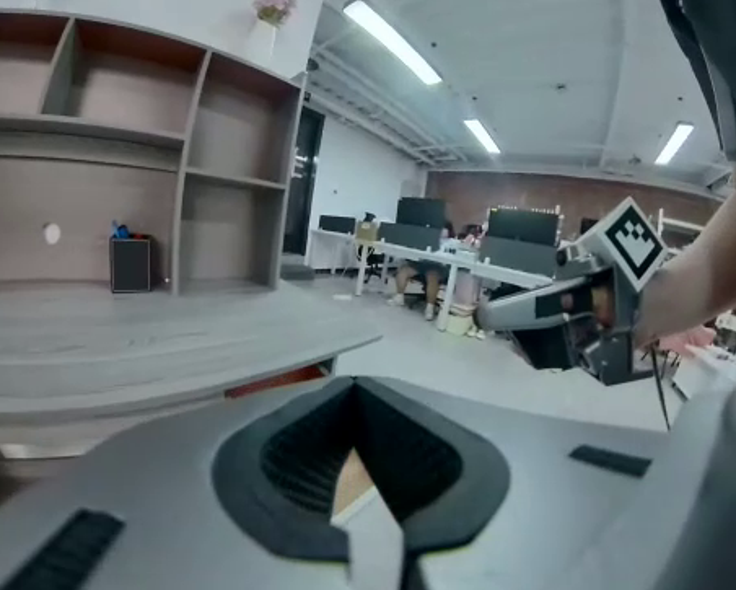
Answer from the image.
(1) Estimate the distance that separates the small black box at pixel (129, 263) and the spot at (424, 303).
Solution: About 2.90 metres
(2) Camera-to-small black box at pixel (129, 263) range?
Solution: About 0.35 metres
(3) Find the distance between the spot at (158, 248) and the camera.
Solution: About 0.44 metres
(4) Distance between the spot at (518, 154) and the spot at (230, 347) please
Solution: About 4.87 metres
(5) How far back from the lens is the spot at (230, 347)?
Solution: About 0.31 metres
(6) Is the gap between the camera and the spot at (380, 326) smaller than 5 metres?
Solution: Yes
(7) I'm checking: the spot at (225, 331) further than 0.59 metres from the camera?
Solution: No
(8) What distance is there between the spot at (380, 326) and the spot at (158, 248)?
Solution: About 1.86 metres
